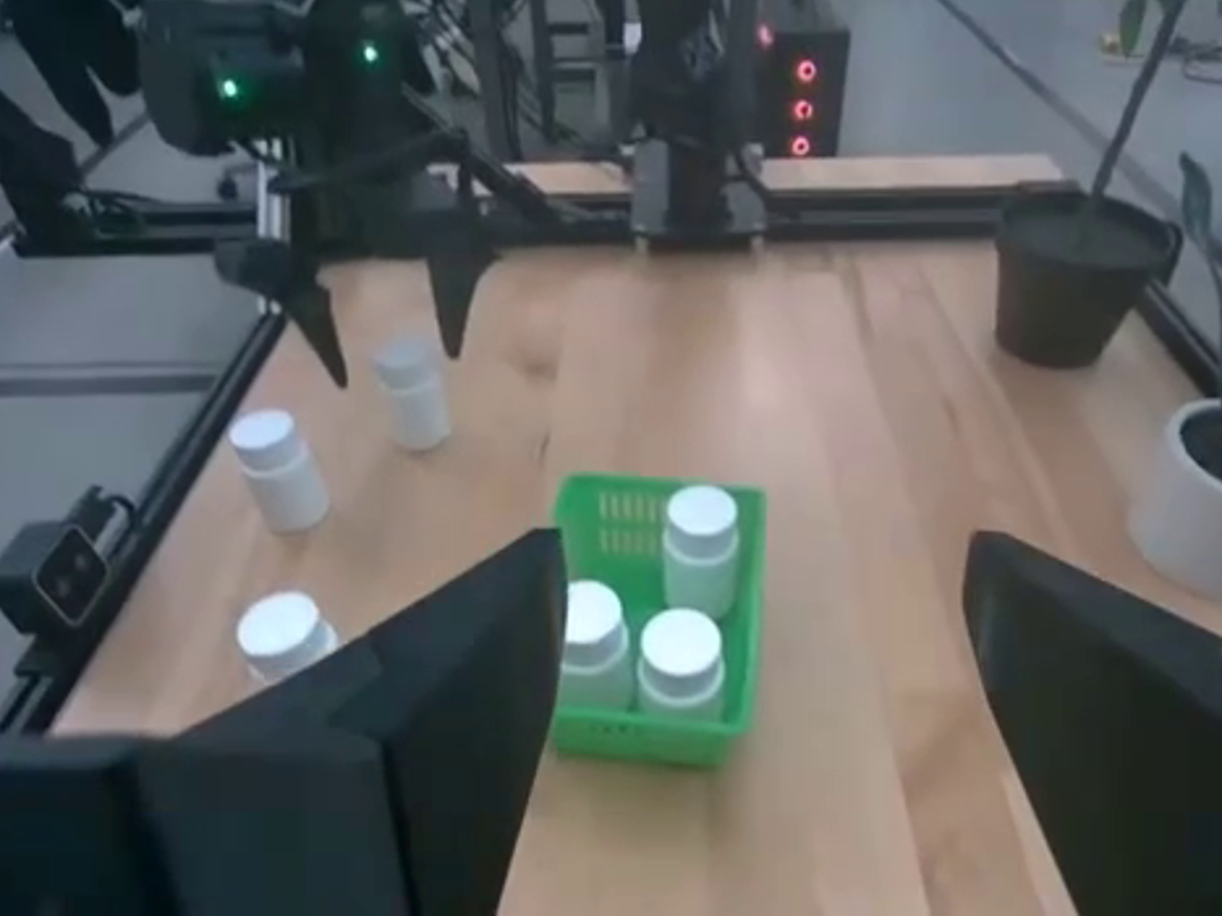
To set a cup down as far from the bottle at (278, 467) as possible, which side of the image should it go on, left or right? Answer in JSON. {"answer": "right"}
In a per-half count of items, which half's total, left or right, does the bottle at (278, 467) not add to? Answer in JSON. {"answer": "right"}
